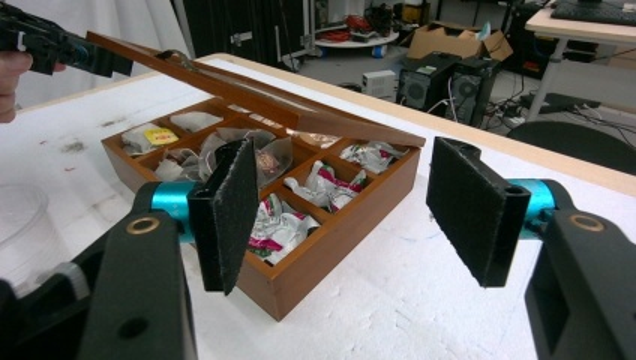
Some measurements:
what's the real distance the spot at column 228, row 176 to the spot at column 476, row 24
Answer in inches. I'd say 135.5 inches.
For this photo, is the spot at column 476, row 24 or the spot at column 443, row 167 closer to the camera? The spot at column 443, row 167.
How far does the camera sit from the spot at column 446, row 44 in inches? 91.2 inches.
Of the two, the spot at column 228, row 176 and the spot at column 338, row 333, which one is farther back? The farther one is the spot at column 338, row 333.
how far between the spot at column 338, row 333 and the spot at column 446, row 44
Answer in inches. ~99.2 inches
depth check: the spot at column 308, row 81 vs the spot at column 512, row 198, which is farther I think the spot at column 308, row 81.
